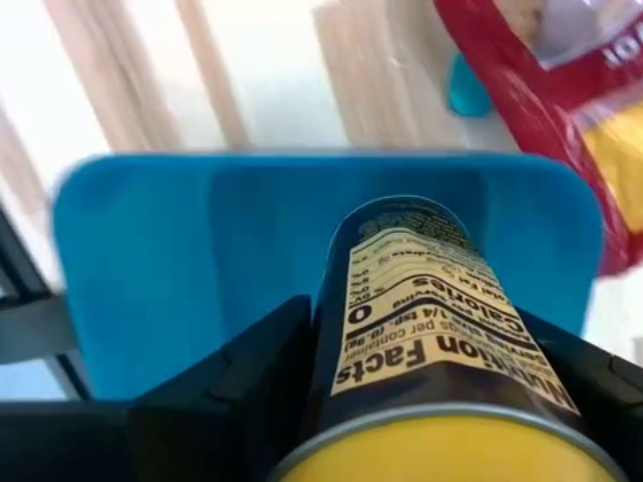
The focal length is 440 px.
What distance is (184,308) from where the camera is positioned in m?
0.17

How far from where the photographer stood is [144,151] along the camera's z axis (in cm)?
16.9

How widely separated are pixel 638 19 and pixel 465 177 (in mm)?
69

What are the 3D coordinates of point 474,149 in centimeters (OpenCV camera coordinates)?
(5.4, -3.3, 15.0)

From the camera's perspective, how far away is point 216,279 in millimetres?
181

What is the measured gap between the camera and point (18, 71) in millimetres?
165

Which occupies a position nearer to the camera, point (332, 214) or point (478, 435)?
point (478, 435)

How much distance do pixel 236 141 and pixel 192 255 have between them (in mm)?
46

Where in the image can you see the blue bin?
[133, 255]

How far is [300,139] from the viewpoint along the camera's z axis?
0.519 ft

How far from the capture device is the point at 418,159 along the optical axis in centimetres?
13.5

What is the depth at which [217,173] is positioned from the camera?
0.17 m

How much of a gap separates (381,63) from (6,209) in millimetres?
158

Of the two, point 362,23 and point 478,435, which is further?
point 362,23

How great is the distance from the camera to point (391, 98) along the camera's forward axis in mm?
149

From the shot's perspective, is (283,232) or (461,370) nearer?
(461,370)

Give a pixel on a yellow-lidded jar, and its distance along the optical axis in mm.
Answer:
[434, 334], 65 mm

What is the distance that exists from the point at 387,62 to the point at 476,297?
0.10 m

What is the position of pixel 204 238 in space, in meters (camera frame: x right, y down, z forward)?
(-0.045, -0.001, 0.173)
